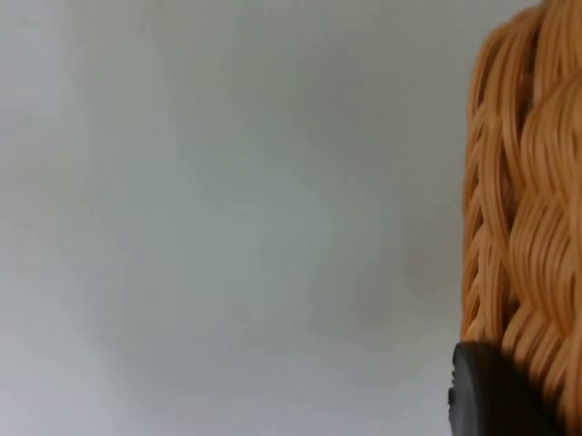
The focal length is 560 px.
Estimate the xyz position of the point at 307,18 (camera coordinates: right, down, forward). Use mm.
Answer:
(5, -77, 207)

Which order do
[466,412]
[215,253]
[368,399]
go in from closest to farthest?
[466,412] → [215,253] → [368,399]

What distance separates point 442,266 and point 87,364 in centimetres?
15.3

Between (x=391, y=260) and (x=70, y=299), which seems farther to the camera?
(x=391, y=260)

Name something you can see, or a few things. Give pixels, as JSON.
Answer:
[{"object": "wicker wall", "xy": [527, 201]}]

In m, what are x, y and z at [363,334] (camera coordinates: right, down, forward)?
(0.030, 0.047, 0.244)

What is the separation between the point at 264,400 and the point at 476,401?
5.22 inches

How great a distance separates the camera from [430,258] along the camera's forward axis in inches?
9.83

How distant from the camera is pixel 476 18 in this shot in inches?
9.20

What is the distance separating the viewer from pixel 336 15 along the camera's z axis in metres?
0.211

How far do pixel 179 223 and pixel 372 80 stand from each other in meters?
0.094

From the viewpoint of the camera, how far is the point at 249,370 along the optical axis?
8.93 inches

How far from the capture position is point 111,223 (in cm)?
19.5

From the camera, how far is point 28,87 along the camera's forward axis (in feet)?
0.580

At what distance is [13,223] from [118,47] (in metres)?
0.067

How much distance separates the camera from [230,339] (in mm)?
221

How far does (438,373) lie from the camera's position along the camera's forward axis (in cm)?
26.4

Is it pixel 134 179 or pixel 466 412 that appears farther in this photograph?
pixel 134 179
